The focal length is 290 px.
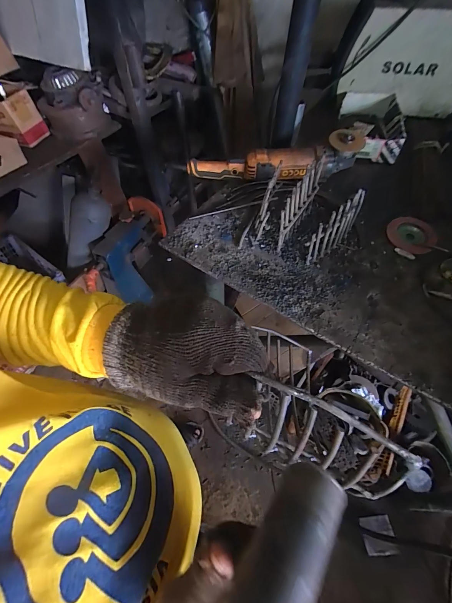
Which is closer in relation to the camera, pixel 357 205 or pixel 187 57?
pixel 357 205

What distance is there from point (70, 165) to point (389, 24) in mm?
1254

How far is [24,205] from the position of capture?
1.521 m

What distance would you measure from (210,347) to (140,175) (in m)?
1.586

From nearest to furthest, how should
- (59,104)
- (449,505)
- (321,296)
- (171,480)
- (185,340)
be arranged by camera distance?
(185,340) < (171,480) < (321,296) < (449,505) < (59,104)

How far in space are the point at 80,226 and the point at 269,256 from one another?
97.0 cm

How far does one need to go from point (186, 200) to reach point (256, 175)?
103.4 centimetres

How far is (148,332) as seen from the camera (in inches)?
8.72

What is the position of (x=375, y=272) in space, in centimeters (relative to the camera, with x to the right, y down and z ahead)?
(27.7, -5.3, 53.1)

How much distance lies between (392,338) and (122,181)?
5.205 ft

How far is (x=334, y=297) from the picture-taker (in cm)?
49.8

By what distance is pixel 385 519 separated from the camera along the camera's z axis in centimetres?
94.0

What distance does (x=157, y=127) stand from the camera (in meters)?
1.285

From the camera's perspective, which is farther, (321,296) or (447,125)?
(447,125)

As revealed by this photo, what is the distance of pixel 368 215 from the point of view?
24.17 inches

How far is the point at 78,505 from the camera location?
0.195 meters

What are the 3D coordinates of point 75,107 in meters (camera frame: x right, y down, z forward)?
(-0.504, -0.648, 0.958)

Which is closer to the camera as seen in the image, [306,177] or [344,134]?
[306,177]

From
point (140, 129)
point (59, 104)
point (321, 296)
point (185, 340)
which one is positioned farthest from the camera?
point (140, 129)

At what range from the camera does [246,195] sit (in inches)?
25.23

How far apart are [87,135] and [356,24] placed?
0.884 m

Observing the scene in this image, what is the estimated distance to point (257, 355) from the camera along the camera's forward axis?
0.675ft

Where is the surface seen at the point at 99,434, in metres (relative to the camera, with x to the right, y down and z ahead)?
(-0.107, 0.113, 0.244)
